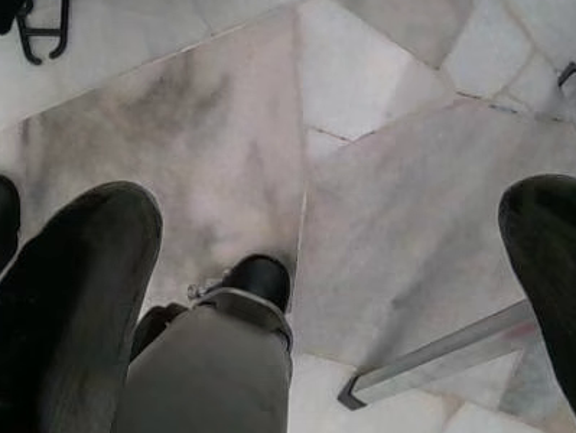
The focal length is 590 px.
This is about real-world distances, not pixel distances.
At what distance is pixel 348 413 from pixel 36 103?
18.19 inches

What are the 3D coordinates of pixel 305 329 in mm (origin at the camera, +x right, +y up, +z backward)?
(18, -117, -617)

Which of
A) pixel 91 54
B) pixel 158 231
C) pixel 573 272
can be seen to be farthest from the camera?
pixel 91 54

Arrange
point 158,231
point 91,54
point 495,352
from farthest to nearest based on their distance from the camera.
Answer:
point 91,54 → point 495,352 → point 158,231

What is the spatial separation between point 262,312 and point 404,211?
267mm

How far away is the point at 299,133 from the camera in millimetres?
600

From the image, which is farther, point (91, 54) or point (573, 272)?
point (91, 54)

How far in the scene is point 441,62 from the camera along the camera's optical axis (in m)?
0.597

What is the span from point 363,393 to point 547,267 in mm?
522

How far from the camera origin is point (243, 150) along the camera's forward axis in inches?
23.62

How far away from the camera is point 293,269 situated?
61.1 cm

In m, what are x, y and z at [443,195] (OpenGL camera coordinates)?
(0.160, 0.022, -0.607)

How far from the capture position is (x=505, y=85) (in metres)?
0.600

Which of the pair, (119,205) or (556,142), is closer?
(119,205)

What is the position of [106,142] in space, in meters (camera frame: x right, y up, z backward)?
(-0.190, 0.078, -0.596)

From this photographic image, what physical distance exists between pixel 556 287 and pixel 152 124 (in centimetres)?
55.0

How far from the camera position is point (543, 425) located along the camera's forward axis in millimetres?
630

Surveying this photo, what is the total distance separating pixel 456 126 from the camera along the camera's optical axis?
1.976 feet

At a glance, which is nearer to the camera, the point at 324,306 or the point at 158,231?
the point at 158,231

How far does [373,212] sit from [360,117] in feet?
0.326

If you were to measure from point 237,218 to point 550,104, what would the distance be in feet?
1.126

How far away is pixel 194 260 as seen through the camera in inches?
24.01

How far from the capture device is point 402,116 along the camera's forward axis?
23.65 inches
